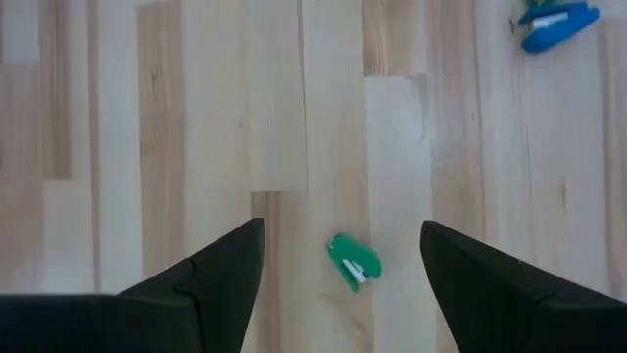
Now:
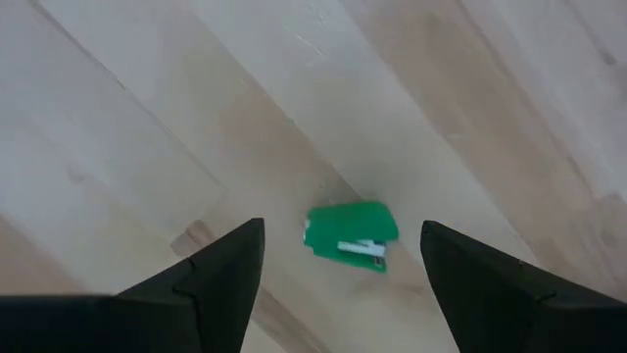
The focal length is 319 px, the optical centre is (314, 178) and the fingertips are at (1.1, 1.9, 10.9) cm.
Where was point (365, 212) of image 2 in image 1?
[368, 252]
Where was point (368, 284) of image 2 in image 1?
[339, 299]
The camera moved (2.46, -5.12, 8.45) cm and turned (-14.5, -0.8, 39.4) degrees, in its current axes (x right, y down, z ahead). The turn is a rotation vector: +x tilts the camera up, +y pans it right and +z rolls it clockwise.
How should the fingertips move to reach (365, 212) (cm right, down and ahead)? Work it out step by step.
In image 1: (368, 252)
Lens distortion: small
With the camera's turn undone = (368, 252) rotated by (14.5, 0.8, -39.4) degrees = (380, 124)
Disparity in y = 124 - 212 = -88 px
Pixels from centre = 124 - 178 = -54 px
Depth = (focal length · move down - pixels from centre · move ahead) / disparity = (319 · (-5.12) - (-54) · 8.45) / (-88) = (-1633.28 - (-456.3)) / (-88) = -1176.98 / (-88) = 13.4 cm
Right of the camera = (x - centre x) · depth / focal length = (365 - 314) · 13.4 / 319 = 2.1 cm
Down from the camera = (y - centre y) · depth / focal length = (212 - 178) · 13.4 / 319 = 1.4 cm
Offset = (right, down, depth) - fingertips = (2.1, 1.4, 13.4) - (1.1, 1.9, 10.9) = (1.0, -0.5, 2.5) cm
Would the fingertips close on that exact spot? no
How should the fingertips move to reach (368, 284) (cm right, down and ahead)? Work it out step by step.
In image 1: (339, 299)
Lens distortion: small
With the camera's turn undone = (339, 299) rotated by (14.5, 0.8, -39.4) degrees = (384, 177)
Disparity in y = 177 - 284 = -107 px
Pixels from centre = 177 - 178 = -1 px
Depth = (focal length · move down - pixels from centre · move ahead) / disparity = (319 · (-5.12) - (-1) · 8.45) / (-107) = (-1633.28 - (-8.45)) / (-107) = -1624.83 / (-107) = 15.2 cm
Right of the camera = (x - centre x) · depth / focal length = (368 - 314) · 15.2 / 319 = 2.6 cm
Down from the camera = (y - centre y) · depth / focal length = (284 - 178) · 15.2 / 319 = 5.1 cm
Offset = (right, down, depth) - fingertips = (2.6, 5.1, 15.2) - (1.1, 1.9, 10.9) = (1.5, 3.2, 4.3) cm
Would the fingertips close on that exact spot? no
